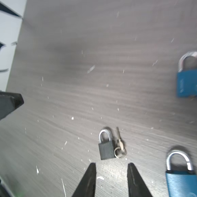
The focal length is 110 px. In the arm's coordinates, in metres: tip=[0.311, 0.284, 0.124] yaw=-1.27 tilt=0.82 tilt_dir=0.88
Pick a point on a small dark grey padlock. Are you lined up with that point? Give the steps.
Small dark grey padlock: at (106, 147)
Where the gripper would land if lowered vertically: (145, 147)
Offset right in the image ≈ -0.067 m
Offset up in the image ≈ -0.003 m
Image right, in the arm's axes = (cos(yaw), sin(yaw)) = (cos(-1.27), sin(-1.27)) = (0.296, -0.955)
Image up, in the arm's axes = (-sin(yaw), cos(yaw)) = (0.955, 0.296)
Move = offset right * image right + offset up * image up = -0.067 * (0.296, -0.955) + (-0.003) * (0.955, 0.296) = (-0.023, 0.063) m
Target = tip + move = (0.311, 0.284) + (-0.023, 0.063) = (0.288, 0.347) m
Distance to move = sqrt((-0.023)^2 + 0.063^2) = 0.067 m
Lined up (within 0.02 m)? 0.067 >= 0.02, so no
